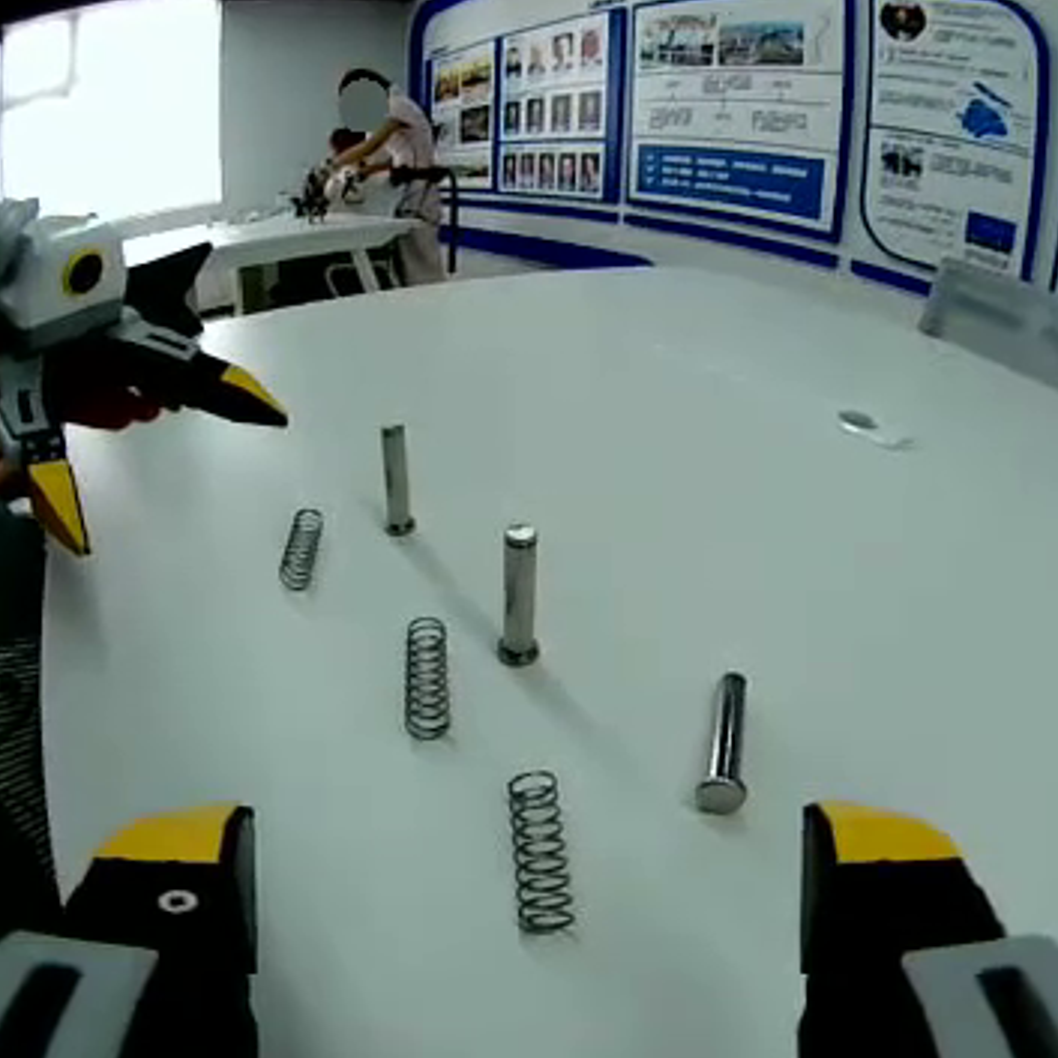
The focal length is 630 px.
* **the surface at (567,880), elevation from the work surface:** 0.000 m
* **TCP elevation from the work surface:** 0.062 m
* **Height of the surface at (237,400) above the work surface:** 0.063 m
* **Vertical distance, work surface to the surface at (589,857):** 0.000 m
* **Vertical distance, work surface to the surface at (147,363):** 0.093 m
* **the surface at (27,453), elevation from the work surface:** 0.085 m
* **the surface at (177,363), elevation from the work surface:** 0.090 m
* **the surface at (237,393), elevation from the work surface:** 0.068 m
